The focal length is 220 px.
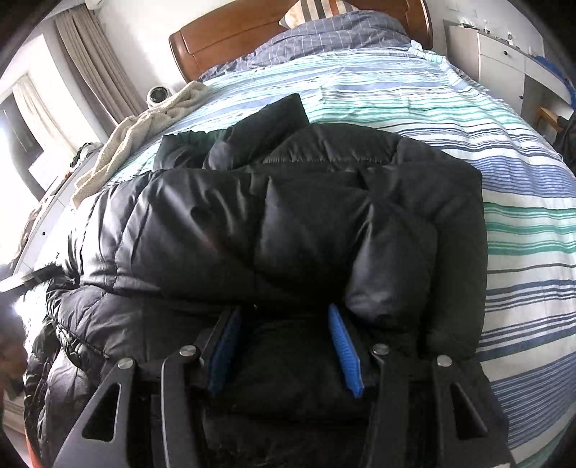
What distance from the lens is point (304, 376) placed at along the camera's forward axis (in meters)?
0.079

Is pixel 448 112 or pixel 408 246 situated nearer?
pixel 408 246

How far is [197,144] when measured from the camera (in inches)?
10.08

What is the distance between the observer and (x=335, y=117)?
0.854 feet

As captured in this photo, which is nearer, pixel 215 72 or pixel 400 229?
pixel 400 229

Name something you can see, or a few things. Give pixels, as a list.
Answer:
- wooden headboard (251, 32)

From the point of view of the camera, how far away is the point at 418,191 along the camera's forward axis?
10.7 cm

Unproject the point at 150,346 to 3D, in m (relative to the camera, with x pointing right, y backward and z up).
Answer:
(-0.071, -0.091, -0.052)

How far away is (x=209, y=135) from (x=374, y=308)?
0.302 m

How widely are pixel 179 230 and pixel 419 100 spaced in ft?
1.292

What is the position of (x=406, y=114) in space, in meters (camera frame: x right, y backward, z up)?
(0.169, -0.231, 0.187)

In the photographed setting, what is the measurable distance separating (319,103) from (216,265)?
1.126ft

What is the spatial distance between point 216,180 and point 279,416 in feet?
0.372

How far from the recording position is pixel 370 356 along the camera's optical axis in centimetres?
6.7

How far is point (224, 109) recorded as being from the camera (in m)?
0.455

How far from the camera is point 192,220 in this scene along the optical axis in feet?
0.327

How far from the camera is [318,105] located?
30.7cm
